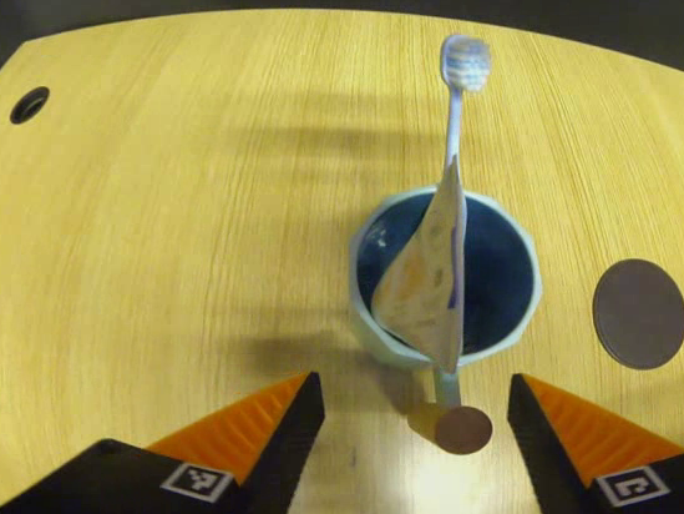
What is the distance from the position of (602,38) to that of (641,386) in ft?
1.403

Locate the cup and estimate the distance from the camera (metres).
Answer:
[500, 278], 0.234 metres

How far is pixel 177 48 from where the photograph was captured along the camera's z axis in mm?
403

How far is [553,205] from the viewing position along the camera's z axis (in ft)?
1.062

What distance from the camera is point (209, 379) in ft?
0.939

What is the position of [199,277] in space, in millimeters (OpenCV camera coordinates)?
(-117, 21, 314)

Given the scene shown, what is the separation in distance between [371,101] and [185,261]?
0.805 ft

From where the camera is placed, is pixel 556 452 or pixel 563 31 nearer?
pixel 556 452

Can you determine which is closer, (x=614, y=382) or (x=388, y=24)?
(x=614, y=382)

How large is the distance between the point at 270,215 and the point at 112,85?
0.993 feet

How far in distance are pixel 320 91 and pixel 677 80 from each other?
1.729ft

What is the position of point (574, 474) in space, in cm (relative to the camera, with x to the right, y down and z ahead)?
(5.6, 6.9, 7.8)

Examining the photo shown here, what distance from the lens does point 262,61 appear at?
1.275 ft

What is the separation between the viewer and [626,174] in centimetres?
33.2

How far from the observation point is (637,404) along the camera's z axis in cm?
25.9

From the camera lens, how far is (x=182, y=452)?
0.100 meters

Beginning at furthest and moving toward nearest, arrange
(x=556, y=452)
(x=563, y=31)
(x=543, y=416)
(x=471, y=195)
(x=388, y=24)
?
(x=388, y=24) → (x=563, y=31) → (x=471, y=195) → (x=543, y=416) → (x=556, y=452)

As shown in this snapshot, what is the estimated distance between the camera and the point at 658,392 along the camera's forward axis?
0.259 m
